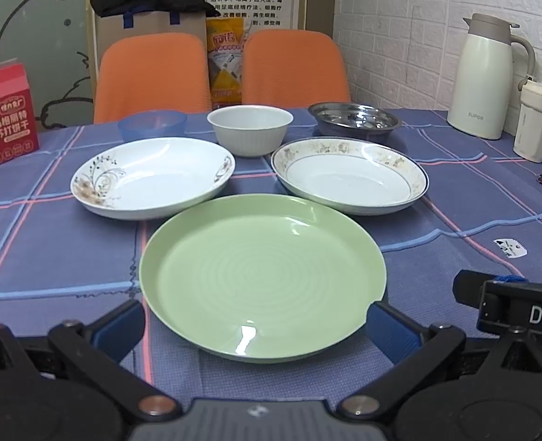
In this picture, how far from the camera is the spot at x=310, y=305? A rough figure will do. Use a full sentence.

In this image, the depth of the spot at x=310, y=305 is roughly 9 inches.

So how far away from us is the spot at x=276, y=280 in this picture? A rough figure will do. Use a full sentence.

The depth at the spot at x=276, y=280 is 10 inches.

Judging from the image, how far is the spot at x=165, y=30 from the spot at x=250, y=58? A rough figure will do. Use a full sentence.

distance from the spot at x=165, y=30 to the spot at x=250, y=58 is roughly 16 inches

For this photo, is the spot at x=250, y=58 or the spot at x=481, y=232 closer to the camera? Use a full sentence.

Looking at the spot at x=250, y=58 and the spot at x=481, y=232, the camera sits closer to the spot at x=481, y=232.

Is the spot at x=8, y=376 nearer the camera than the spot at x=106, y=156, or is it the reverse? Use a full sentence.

Out of the spot at x=8, y=376 and the spot at x=106, y=156, closest to the camera is the spot at x=8, y=376.

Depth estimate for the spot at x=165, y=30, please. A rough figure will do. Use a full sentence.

The camera sees the spot at x=165, y=30 at a depth of 44 inches.

